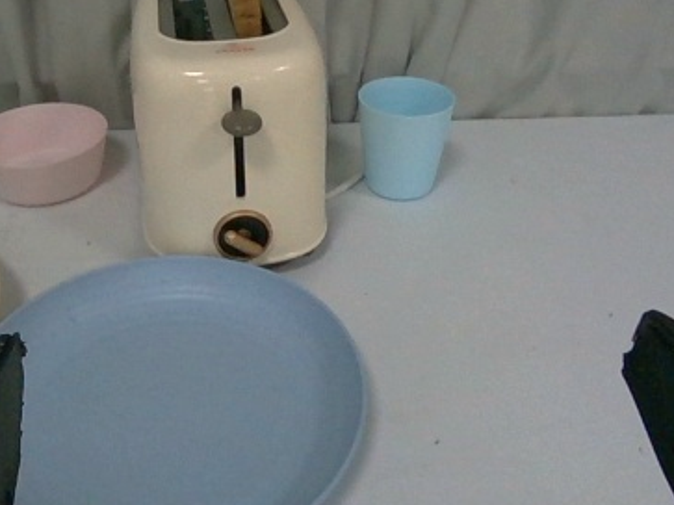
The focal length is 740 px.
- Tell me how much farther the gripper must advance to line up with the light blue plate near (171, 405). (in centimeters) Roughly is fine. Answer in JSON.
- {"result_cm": 23}
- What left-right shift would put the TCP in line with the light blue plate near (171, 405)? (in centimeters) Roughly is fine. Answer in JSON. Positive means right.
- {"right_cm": -5}
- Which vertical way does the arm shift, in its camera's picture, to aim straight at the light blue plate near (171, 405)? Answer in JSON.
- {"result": "down"}
